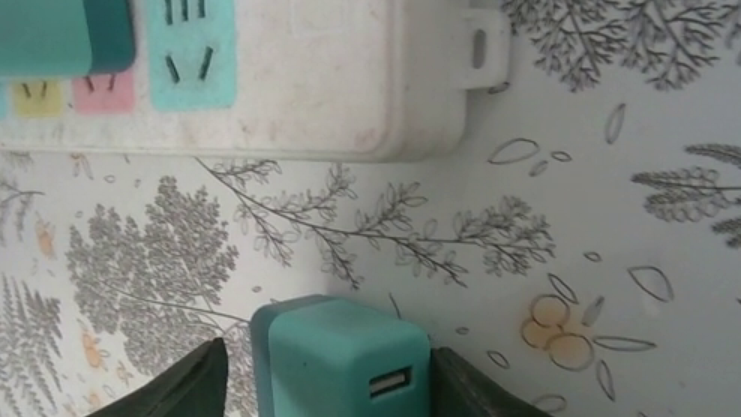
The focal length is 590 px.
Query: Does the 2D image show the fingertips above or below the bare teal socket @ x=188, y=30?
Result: below
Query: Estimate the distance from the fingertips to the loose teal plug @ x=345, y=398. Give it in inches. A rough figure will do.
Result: 1
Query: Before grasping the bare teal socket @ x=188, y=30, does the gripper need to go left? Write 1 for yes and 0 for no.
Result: 1
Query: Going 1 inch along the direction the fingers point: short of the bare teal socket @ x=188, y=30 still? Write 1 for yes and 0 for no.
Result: 1
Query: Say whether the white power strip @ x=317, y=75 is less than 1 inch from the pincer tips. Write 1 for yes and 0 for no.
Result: 0
